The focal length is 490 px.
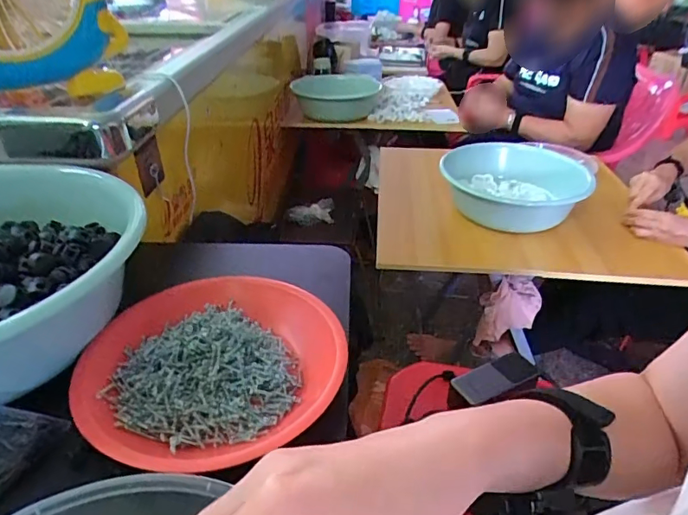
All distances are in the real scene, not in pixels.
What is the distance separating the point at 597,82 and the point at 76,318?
1604 mm

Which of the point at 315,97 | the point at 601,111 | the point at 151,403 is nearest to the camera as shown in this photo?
the point at 151,403

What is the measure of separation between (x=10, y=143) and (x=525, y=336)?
3.578ft

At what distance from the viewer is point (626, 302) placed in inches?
43.48

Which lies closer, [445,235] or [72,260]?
[72,260]

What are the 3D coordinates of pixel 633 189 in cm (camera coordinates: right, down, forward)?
(66.9, -15.7, 112.4)

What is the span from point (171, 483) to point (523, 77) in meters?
1.831

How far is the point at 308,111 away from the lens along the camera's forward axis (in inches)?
67.99

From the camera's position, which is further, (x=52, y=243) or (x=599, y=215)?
(x=599, y=215)

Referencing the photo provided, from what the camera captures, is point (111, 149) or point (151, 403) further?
point (111, 149)

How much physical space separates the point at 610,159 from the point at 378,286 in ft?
3.101

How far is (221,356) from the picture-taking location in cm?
36.5

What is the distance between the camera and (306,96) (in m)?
1.758

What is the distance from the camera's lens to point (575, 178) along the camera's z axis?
116.4 cm

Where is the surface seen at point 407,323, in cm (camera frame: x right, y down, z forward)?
(21.2, 22.3, 163.8)

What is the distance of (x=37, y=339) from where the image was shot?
1.201 ft

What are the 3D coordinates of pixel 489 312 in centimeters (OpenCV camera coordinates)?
(34.1, 12.9, 114.3)

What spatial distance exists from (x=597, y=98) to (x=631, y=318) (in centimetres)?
76.0

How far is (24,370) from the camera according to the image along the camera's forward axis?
0.350 m

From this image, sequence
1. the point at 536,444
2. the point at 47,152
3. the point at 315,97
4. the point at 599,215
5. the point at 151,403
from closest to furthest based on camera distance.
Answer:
1. the point at 536,444
2. the point at 151,403
3. the point at 47,152
4. the point at 599,215
5. the point at 315,97

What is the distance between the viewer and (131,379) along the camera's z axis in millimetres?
358

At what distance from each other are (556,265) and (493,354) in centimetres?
48.0

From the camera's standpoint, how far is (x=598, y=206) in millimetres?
1385
